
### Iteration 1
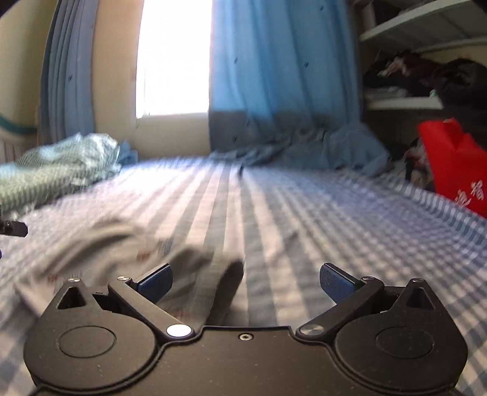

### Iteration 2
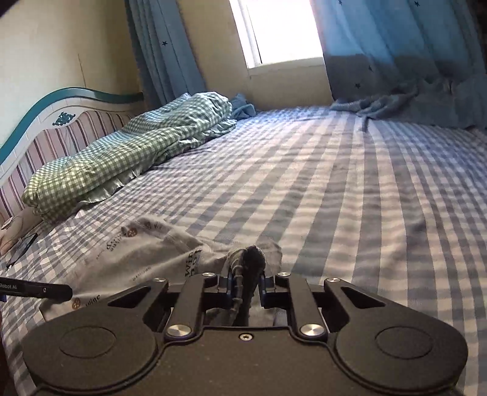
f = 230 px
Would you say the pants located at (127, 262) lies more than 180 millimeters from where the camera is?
Yes
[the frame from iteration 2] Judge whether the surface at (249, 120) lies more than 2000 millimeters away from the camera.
No
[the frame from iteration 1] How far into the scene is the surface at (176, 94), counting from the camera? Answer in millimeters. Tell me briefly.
Depth: 1291 millimeters.
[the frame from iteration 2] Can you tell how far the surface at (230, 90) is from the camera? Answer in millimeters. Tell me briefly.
Roughly 1297 millimeters from the viewpoint.
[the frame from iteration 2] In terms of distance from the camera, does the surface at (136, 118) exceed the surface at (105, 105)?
No
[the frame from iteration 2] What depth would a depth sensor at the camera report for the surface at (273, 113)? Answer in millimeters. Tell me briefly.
Close to 1127 millimeters.
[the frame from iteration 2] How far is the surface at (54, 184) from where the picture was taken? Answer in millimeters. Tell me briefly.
That's 507 millimeters.
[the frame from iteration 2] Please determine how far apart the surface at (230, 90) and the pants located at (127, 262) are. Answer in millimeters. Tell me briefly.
The distance is about 1332 millimeters.
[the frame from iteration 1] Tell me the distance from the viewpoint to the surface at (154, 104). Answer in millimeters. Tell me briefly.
Close to 1308 millimeters.
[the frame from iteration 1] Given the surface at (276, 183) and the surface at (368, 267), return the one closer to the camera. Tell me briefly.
That would be the surface at (368, 267).
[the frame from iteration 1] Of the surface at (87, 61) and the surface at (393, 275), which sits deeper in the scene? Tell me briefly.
The surface at (87, 61) lies farther out.
